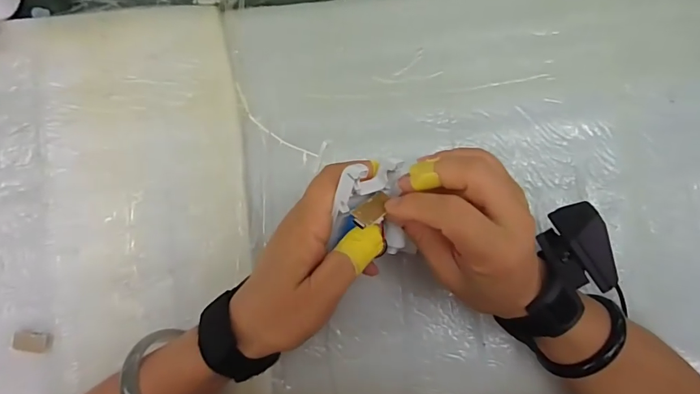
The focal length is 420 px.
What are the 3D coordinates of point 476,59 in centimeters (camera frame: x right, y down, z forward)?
(11.2, -12.0, 36.1)

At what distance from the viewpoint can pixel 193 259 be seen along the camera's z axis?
35.6cm

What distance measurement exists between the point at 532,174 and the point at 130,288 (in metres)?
0.35

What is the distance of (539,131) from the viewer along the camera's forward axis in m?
0.36

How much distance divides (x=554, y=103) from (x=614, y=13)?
0.09 metres

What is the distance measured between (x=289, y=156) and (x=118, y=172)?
0.14 metres

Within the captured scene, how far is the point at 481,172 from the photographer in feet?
0.72

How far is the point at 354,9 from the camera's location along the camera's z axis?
379mm

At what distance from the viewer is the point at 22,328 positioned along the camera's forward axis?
0.36m

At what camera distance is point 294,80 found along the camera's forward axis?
37.7 cm

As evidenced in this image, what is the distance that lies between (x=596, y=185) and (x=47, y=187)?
0.47 meters

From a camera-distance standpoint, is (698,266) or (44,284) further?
(44,284)

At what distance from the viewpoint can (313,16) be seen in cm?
38.1

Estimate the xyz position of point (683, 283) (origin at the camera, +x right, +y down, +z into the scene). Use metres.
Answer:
(0.278, 0.072, 0.330)

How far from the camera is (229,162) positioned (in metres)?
0.37

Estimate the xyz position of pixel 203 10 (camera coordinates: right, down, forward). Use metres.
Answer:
(-0.129, -0.165, 0.381)

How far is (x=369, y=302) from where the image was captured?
347 mm

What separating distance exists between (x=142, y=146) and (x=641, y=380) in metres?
0.43

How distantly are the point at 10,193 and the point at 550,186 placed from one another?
468 millimetres
